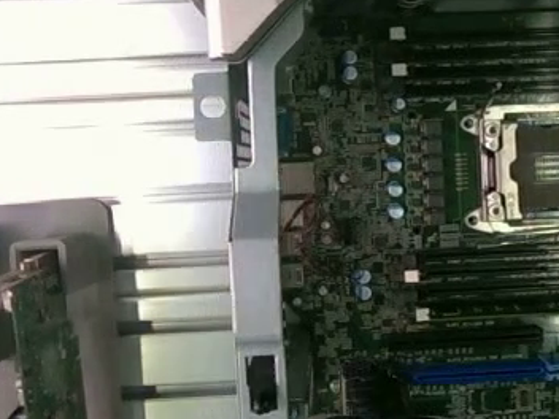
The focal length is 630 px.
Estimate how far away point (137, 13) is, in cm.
37.3
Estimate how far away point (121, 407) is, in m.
0.376
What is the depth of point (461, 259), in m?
0.360
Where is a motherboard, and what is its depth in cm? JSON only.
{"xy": [531, 211], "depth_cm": 36.0}
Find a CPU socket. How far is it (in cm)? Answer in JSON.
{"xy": [548, 156], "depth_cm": 36.0}
